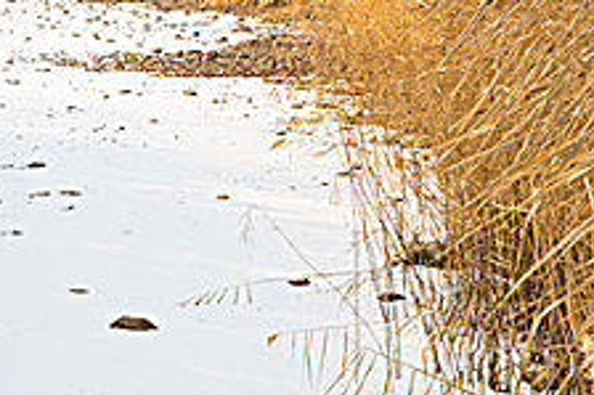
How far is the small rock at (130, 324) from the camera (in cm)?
811.9
